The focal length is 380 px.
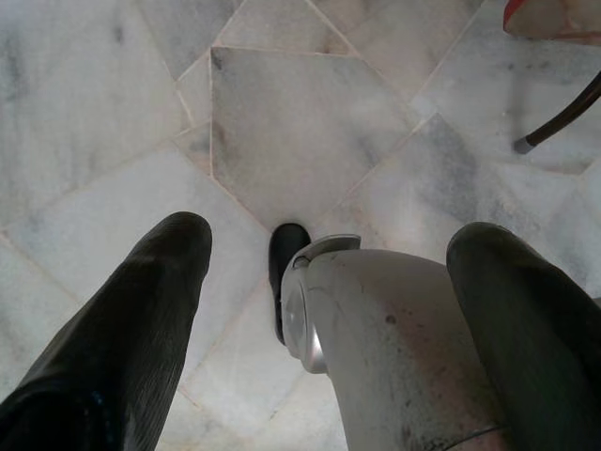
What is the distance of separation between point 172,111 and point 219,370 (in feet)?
1.395

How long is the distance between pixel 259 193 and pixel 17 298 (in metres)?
0.420

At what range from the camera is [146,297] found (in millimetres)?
65

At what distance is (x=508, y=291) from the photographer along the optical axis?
7.3cm

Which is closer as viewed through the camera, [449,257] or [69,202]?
[449,257]

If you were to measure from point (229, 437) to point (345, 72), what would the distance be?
628 mm

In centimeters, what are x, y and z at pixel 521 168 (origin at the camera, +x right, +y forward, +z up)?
(37.4, 65.3, 9.4)

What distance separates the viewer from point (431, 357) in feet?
0.320

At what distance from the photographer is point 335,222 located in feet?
2.072

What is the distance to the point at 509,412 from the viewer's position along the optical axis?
6.9 centimetres

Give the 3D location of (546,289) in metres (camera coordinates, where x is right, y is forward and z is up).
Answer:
(0.044, 0.068, -0.012)

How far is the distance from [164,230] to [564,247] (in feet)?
2.469

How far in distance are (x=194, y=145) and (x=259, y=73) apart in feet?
0.511

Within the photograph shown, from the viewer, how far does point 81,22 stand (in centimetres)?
60.4

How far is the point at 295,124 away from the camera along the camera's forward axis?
62.4 cm

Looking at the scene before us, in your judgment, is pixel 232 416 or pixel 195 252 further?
pixel 232 416

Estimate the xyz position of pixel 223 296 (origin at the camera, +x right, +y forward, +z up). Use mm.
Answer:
(-130, 620, -118)

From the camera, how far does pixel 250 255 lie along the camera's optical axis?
2.042 feet

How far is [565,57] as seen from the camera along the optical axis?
653 millimetres

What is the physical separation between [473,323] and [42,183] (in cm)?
69.5

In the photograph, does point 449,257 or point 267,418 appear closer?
point 449,257
